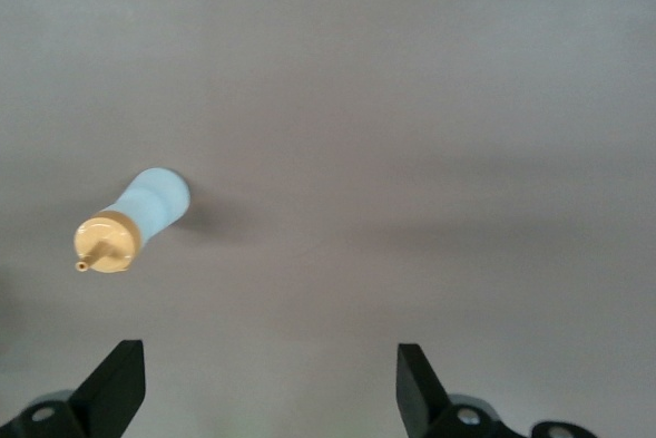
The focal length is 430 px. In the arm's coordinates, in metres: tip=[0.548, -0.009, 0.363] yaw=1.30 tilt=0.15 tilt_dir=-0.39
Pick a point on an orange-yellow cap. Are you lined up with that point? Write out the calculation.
Orange-yellow cap: at (107, 241)
Going straight down, the gripper lands at: (295, 166)
Error right in the picture ≈ -0.160 m
Error up in the picture ≈ -0.034 m
Picture right, in the arm's axes = (cos(yaw), sin(yaw)) = (cos(1.30), sin(1.30)) = (0.267, 0.964)
Picture up, in the arm's axes = (-sin(yaw), cos(yaw)) = (-0.964, 0.267)
Move = error right × picture right + error up × picture up = -0.160 × (0.267, 0.964) + (-0.034) × (-0.964, 0.267) = (-0.010, -0.163) m
Target = tip + move = (0.548, -0.009) + (-0.010, -0.163) = (0.538, -0.172) m
Distance to move = √((-0.010)² + (-0.163)²) = 0.163 m
Lined up (within 0.02 m)? 0.163 ≥ 0.02, so no
